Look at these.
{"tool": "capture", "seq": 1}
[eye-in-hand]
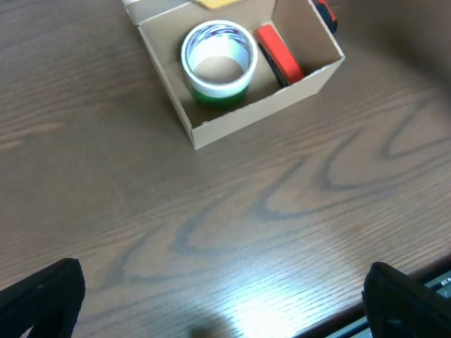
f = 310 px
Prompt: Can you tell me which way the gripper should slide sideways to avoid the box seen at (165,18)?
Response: right

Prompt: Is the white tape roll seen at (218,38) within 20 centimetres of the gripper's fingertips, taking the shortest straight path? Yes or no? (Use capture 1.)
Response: No

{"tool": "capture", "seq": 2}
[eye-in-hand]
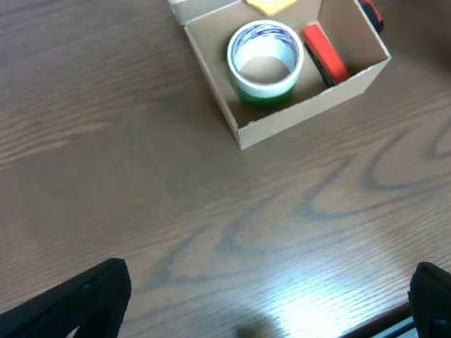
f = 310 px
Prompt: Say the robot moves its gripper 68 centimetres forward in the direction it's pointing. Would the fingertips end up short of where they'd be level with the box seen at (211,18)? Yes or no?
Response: No

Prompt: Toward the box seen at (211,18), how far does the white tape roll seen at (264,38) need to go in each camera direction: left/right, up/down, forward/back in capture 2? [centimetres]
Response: 6.1 to the left; 0.5 up; 4.1 back

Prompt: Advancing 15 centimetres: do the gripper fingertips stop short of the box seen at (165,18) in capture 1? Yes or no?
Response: Yes

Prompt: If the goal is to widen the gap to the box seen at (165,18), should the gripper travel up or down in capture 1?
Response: down

